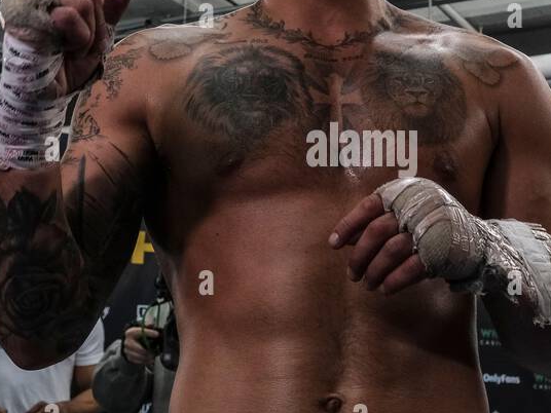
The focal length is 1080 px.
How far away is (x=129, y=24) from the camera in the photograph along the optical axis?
7676 mm

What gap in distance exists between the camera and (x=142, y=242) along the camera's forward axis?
4972 millimetres

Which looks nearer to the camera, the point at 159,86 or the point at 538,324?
the point at 538,324

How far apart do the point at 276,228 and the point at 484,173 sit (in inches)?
12.9

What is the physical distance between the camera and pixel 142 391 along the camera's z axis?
361cm

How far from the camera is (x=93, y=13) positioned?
1.23 meters

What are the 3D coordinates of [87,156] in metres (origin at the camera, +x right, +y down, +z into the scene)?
(-0.24, -0.06, 1.40)

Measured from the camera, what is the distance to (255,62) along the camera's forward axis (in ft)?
4.99

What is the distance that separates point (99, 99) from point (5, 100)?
0.90ft

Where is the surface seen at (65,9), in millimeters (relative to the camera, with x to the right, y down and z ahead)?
(-227, -214, 1190)

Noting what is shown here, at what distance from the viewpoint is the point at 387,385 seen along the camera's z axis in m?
1.30

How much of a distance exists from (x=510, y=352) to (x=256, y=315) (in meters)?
0.36

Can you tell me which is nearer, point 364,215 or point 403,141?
point 364,215

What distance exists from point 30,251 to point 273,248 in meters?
0.29

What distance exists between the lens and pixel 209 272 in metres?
1.39

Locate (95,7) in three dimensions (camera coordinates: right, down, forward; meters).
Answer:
(-0.20, -0.23, 1.24)

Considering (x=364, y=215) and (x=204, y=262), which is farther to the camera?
(x=204, y=262)

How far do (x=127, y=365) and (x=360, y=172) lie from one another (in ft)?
7.50

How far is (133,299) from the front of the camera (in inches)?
193

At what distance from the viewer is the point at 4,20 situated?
1193 millimetres

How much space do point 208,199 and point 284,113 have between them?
16cm
